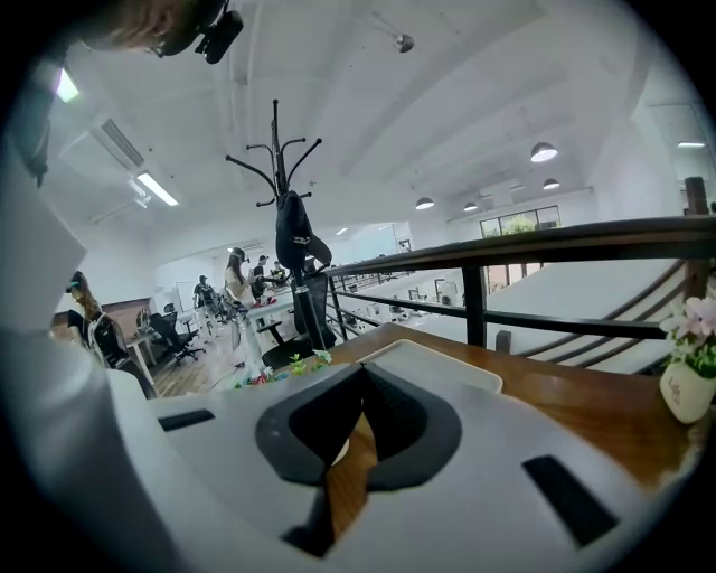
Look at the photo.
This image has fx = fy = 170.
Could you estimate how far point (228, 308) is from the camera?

Close to 179cm.

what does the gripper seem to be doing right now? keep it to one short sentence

it seems to be held open over a wooden table, and it isn't clear what it's about to pick up.

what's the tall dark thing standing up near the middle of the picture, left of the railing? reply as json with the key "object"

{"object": "coat rack"}

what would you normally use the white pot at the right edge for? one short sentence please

it's normally used for holding flowers or a plant.

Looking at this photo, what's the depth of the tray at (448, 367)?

Maybe 34cm.

